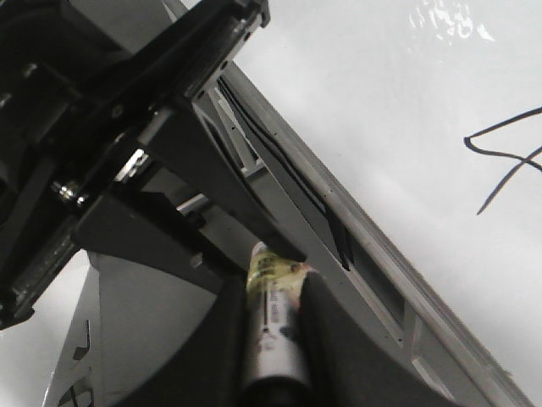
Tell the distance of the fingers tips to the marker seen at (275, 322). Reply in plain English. 24 millimetres.
